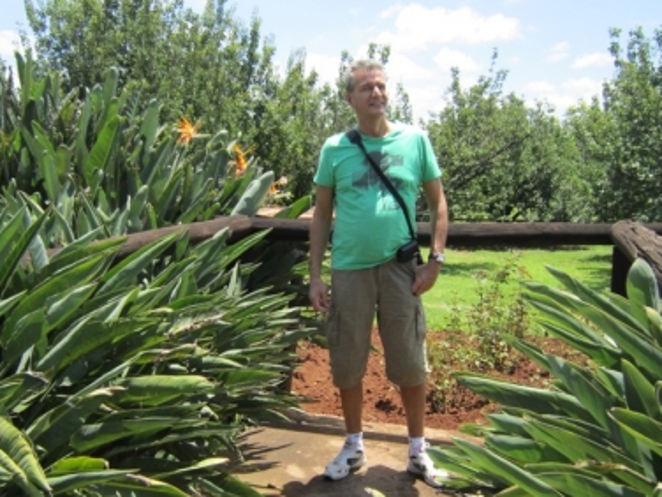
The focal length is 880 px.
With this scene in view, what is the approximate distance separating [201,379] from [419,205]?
12535mm

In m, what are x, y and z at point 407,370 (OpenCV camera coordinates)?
(0.36, 0.57, 4.12)

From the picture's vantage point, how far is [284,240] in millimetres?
4891

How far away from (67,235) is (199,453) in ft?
3.17

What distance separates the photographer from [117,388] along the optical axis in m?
2.62

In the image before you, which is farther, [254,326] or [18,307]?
[254,326]

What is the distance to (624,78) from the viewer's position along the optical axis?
1739 cm

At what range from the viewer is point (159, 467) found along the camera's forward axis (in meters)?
2.94

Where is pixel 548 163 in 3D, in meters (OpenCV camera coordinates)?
(5.82, -2.28, 24.02)

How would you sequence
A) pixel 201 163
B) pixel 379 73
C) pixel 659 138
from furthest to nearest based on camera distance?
pixel 659 138 > pixel 201 163 > pixel 379 73

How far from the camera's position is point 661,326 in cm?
228

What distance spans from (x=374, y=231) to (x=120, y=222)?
1.12 metres

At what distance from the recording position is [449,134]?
1798cm

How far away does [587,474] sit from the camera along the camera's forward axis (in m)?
1.83

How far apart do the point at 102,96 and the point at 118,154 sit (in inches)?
21.7

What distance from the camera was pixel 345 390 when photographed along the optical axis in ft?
13.8

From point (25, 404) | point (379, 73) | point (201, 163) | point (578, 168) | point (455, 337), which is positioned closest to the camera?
point (25, 404)

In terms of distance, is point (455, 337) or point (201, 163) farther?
point (455, 337)

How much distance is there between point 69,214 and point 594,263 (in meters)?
17.4

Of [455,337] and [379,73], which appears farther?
[455,337]

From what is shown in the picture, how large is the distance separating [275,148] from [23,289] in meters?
11.1

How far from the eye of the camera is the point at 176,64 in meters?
15.0

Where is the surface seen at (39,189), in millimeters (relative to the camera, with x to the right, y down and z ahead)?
(-1433, -290, 4302)
